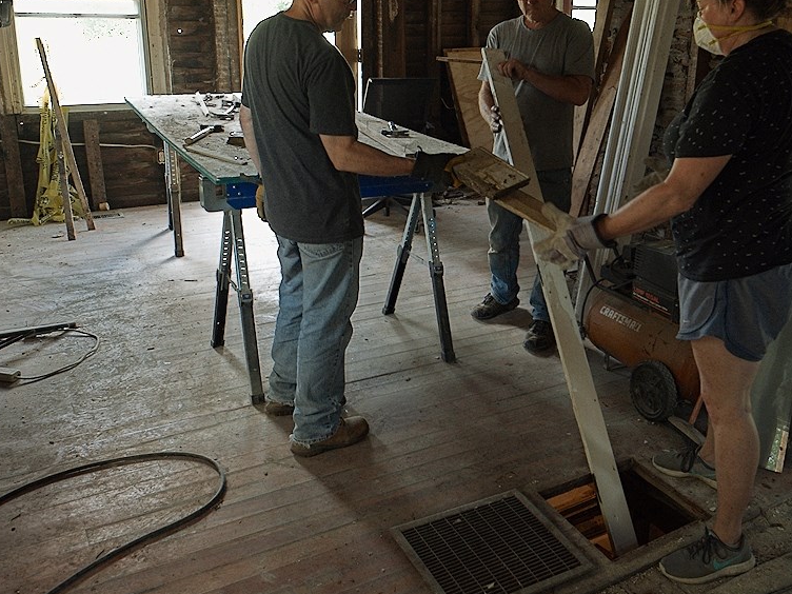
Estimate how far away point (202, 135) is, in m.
3.386
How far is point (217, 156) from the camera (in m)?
2.918
